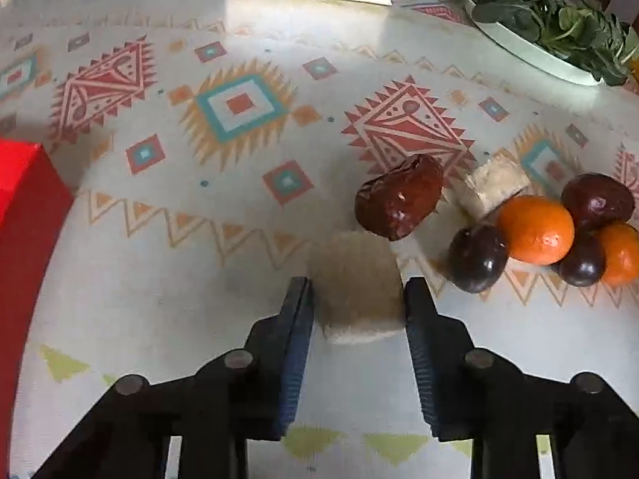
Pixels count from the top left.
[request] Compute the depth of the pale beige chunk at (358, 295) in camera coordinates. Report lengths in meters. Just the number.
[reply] 0.114
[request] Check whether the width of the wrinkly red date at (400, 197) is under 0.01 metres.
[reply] no
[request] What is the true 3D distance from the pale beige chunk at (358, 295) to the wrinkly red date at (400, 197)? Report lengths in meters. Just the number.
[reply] 0.040
